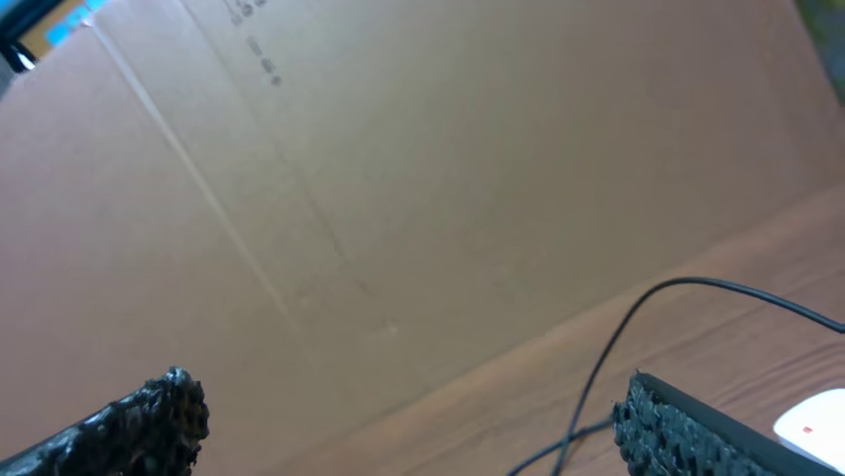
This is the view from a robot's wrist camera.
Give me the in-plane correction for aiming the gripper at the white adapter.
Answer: 25.0 cm to the right; 15.1 cm down
